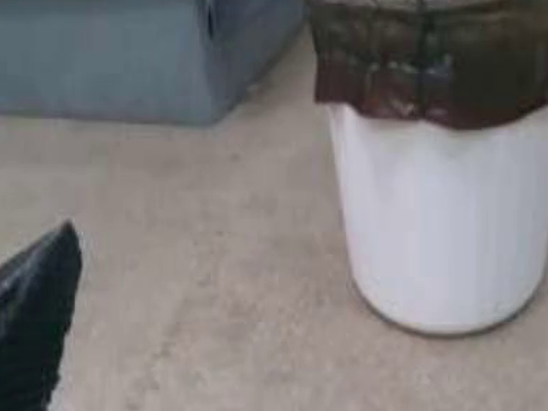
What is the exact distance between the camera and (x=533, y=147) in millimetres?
525

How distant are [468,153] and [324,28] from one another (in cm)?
13.4

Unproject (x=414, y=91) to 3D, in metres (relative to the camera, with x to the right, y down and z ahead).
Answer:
(0.105, -0.064, 0.509)

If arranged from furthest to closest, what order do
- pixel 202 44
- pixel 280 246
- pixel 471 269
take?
pixel 202 44, pixel 280 246, pixel 471 269

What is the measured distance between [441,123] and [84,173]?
23.22 inches

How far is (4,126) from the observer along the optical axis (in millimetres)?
1142

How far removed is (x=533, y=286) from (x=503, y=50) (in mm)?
185

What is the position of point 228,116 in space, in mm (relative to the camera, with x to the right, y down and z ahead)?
(-68, -100, 1039)

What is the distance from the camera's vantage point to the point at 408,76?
506 millimetres

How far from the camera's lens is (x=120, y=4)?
1002mm

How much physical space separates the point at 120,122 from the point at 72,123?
7.9 centimetres

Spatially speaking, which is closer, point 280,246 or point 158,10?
point 280,246

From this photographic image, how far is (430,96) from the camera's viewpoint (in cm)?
50.6

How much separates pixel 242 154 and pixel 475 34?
1.604 feet

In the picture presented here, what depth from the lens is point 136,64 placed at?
41.00 inches

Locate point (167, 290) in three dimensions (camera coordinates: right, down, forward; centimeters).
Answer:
(-11.0, 6.6, 72.5)

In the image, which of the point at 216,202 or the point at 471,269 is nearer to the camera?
the point at 471,269

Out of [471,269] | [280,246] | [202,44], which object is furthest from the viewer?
[202,44]

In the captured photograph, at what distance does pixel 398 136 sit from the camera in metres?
0.538

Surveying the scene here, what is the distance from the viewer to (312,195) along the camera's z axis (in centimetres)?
82.0

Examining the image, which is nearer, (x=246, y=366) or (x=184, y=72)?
(x=246, y=366)

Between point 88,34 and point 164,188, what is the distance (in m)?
0.270

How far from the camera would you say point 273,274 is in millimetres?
710
